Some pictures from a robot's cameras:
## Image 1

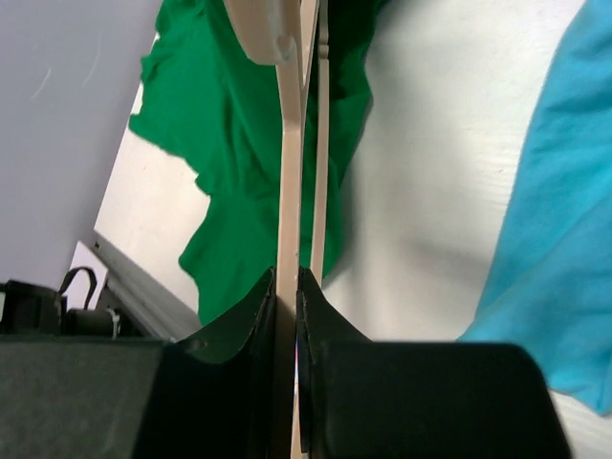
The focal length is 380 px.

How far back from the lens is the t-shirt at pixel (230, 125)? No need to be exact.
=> Approx. 41 cm.
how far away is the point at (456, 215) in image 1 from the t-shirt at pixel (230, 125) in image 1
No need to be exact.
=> Approx. 27 cm.
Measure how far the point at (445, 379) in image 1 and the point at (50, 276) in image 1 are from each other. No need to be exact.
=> Approx. 83 cm.
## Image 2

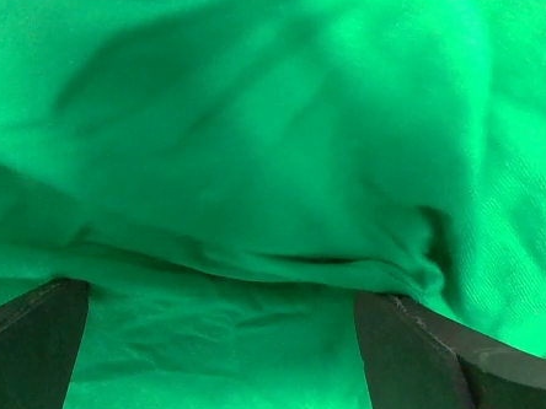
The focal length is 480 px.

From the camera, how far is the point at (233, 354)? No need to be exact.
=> Approx. 15 cm.
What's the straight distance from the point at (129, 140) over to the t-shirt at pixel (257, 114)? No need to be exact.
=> Approx. 3 cm.
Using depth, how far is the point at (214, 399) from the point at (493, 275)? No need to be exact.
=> Approx. 9 cm.
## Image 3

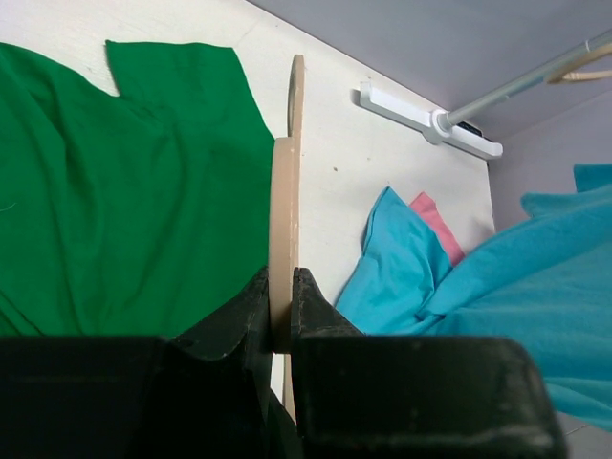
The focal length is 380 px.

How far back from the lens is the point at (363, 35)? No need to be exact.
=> Approx. 58 cm.
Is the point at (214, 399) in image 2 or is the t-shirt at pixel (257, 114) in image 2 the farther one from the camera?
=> The point at (214, 399) in image 2.
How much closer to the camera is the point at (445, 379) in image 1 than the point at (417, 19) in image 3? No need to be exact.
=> 52 cm.
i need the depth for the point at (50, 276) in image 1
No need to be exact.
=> Approx. 70 cm.
